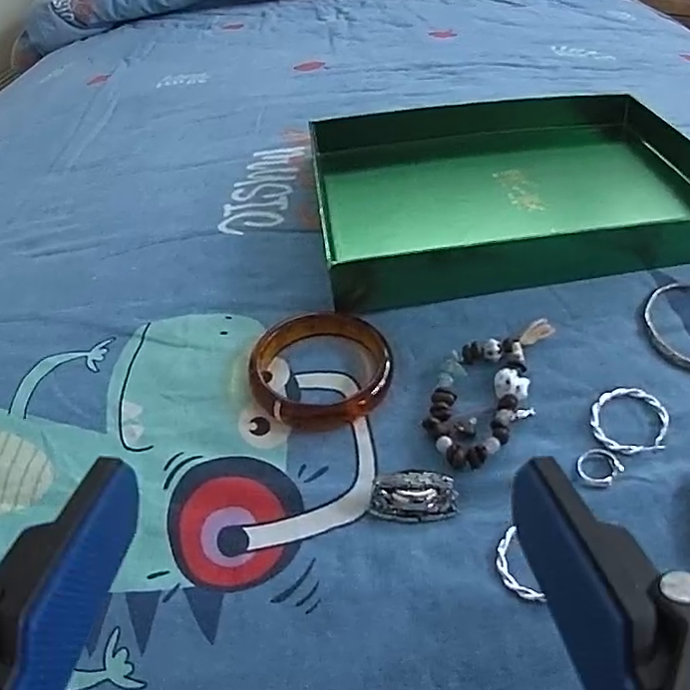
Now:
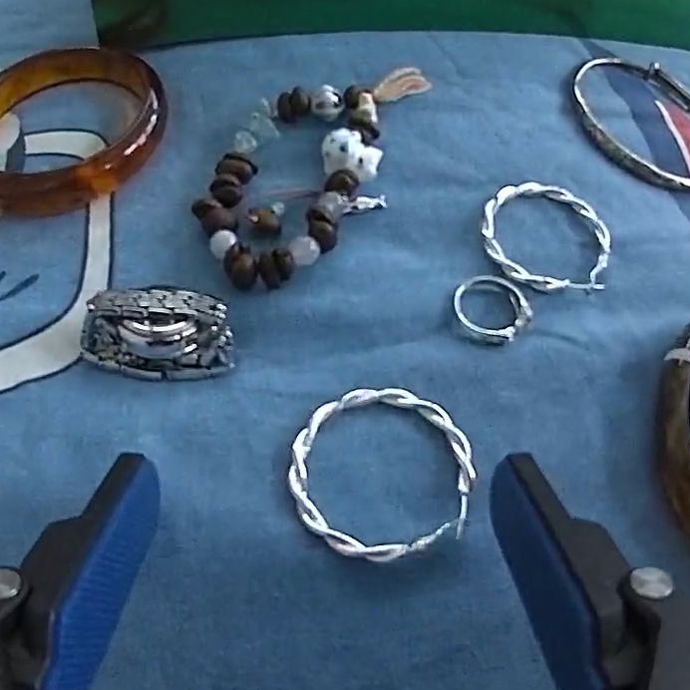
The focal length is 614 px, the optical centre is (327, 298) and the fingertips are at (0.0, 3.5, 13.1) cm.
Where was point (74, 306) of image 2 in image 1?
[356, 484]
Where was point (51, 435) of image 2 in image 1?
[356, 555]
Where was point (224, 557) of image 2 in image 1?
[465, 607]
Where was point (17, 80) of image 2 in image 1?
[280, 335]
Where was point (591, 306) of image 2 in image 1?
[657, 459]
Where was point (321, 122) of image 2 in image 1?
[490, 363]
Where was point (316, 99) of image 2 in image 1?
[486, 349]
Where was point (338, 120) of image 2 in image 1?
[500, 361]
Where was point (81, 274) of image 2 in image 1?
[356, 465]
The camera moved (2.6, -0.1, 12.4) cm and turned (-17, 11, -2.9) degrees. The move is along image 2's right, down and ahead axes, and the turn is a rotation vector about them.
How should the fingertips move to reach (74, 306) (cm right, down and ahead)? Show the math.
In image 1: (356, 484)
Lens distortion: too large to triangulate
Depth ≈ 15.5 cm
Right of the camera ≈ -6.8 cm
Down from the camera ≈ 0.2 cm
Offset = (right, down, depth) - fingertips = (-6.8, 0.2, 15.5) - (0.0, 3.5, 13.1) = (-6.8, -3.3, 2.4) cm
If I closed now, would that point be between the fingertips? no
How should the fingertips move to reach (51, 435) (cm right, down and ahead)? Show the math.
In image 1: (356, 555)
Lens distortion: too large to triangulate
Depth ≈ 13.3 cm
Right of the camera ≈ -6.6 cm
Down from the camera ≈ 3.3 cm
Offset = (right, down, depth) - fingertips = (-6.6, 3.3, 13.3) - (0.0, 3.5, 13.1) = (-6.6, -0.2, 0.2) cm
If I closed now, would that point be between the fingertips? no
